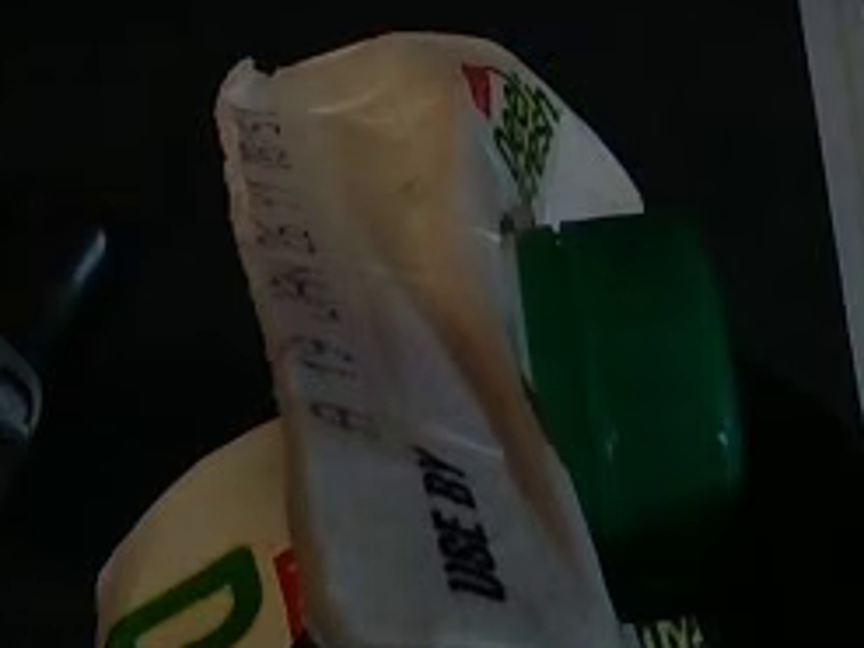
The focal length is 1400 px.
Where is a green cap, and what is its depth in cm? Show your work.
Location: (627, 334)
Edge pixels: (607, 218), (670, 616)
Size in the image = √((670 - 607)² + (616 - 218)²) = 403 px
Actual size ≈ 2.4 cm
Depth = focal length × actual size / size in the image = 1400 × 2.4 / 403 = 8.3 cm
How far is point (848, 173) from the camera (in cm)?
70.9
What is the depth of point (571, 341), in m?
0.08
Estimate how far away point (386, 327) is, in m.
0.08
